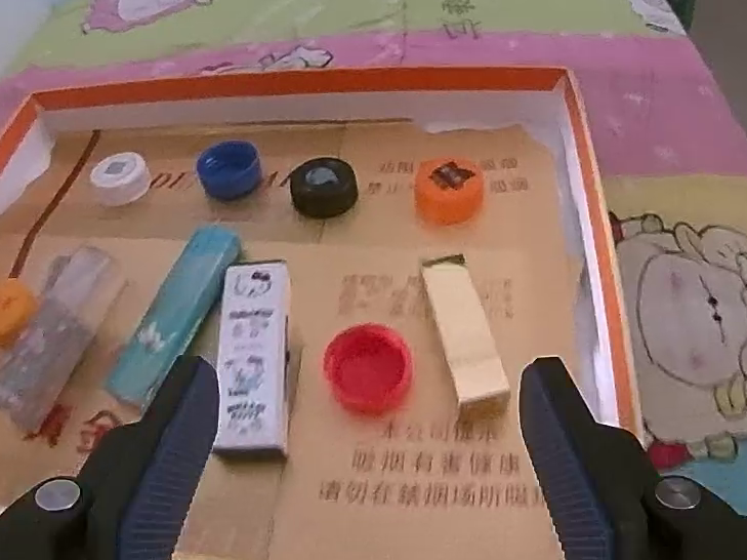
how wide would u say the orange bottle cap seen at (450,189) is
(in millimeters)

29 mm.

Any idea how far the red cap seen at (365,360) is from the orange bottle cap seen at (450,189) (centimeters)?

8.4 cm.

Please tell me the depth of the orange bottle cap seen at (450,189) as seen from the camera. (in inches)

10.4 in.

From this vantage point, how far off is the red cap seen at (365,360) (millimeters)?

221 mm.

